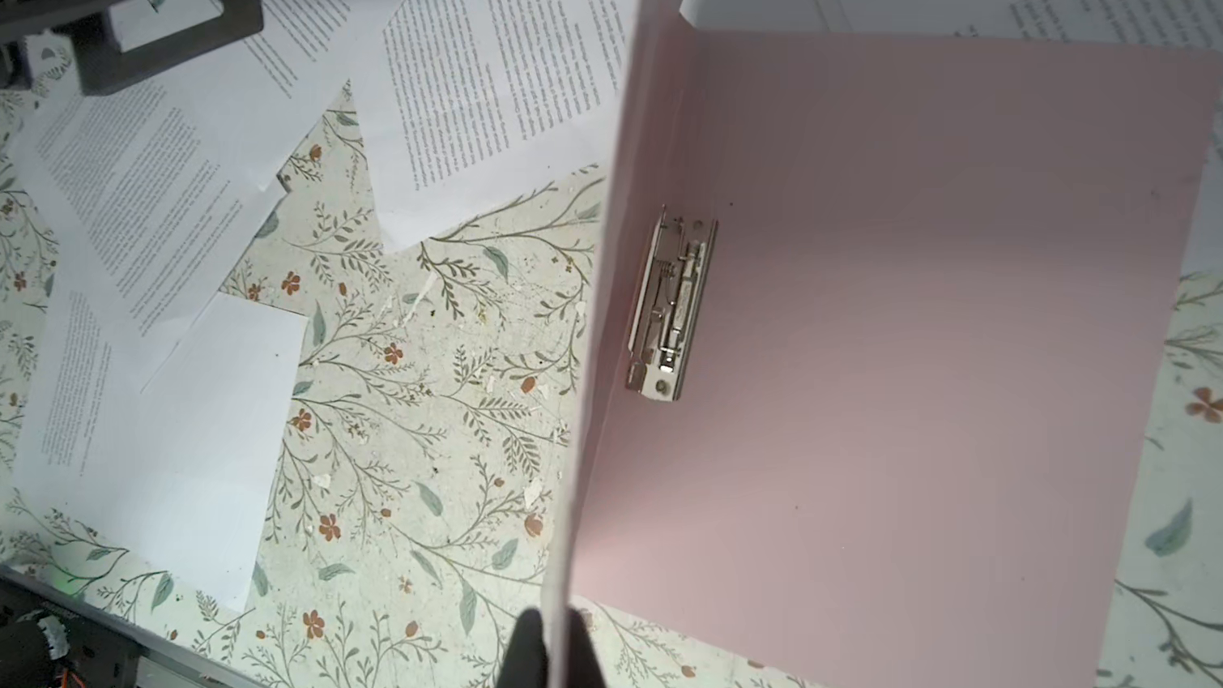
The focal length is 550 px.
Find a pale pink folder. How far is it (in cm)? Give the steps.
Location: (864, 512)
Edge pixels: (799, 676), (932, 38)
Apparent size = √((932 − 799)² + (676 − 38)²) = 652 px
Actual size ≈ 31.2 cm
Distance = focal length × actual size / apparent size = 550 × 31.2 / 652 = 26.3 cm
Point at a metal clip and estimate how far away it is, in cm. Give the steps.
Location: (686, 238)
Edge pixels: (637, 298), (697, 312)
Apparent size = √((697 − 637)² + (312 − 298)²) = 62 px
Actual size ≈ 3.4 cm
Distance = focal length × actual size / apparent size = 550 × 3.4 / 62 = 30.2 cm
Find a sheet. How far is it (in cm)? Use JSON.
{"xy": [151, 465], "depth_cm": 44.1}
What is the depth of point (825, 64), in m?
0.295
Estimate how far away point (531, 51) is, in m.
0.356
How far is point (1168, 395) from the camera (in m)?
0.239
